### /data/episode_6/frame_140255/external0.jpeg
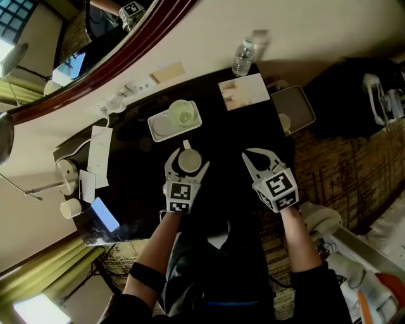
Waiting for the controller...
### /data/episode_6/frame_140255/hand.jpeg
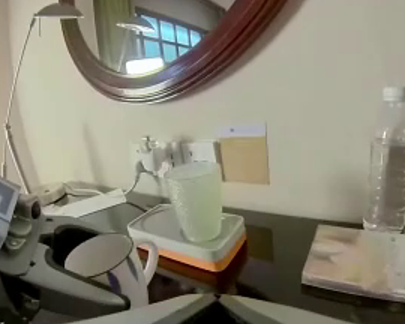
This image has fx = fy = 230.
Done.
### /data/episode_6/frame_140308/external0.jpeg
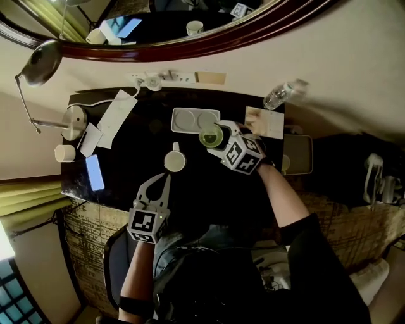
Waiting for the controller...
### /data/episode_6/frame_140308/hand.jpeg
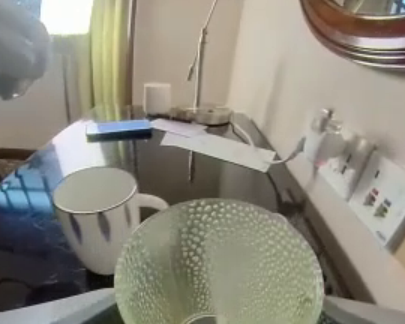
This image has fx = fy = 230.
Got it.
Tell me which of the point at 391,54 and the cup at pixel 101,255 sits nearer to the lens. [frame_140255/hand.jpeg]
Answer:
cup at pixel 101,255
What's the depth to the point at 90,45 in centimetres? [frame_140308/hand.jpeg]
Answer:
126.6
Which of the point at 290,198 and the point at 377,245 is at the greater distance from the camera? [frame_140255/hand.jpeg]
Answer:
point at 290,198
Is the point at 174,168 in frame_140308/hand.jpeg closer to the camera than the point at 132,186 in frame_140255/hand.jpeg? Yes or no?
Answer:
yes
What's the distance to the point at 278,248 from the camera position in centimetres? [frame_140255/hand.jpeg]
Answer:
31.5
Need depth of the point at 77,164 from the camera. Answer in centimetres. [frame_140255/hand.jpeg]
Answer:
85.4
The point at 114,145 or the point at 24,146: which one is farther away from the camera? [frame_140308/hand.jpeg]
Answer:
point at 24,146
